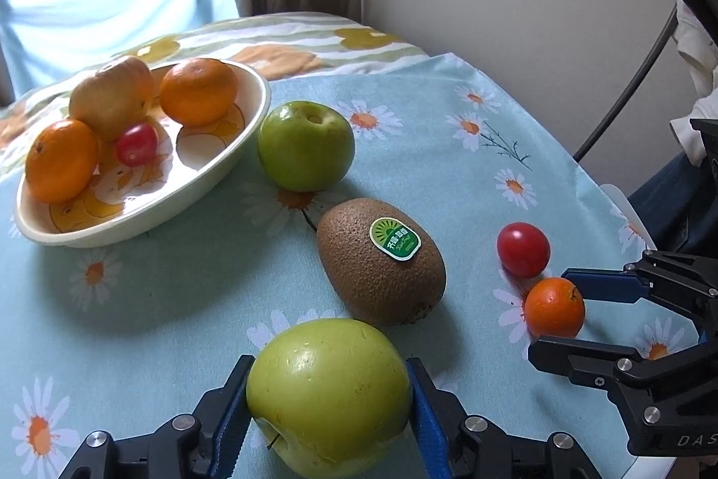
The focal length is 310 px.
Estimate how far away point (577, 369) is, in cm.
9.3
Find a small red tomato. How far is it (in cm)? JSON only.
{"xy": [523, 246], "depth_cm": 14.2}
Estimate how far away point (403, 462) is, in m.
0.112
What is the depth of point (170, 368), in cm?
12.4
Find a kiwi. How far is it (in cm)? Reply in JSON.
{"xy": [382, 290], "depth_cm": 11.6}
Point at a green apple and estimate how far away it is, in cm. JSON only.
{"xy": [306, 143], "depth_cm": 13.7}
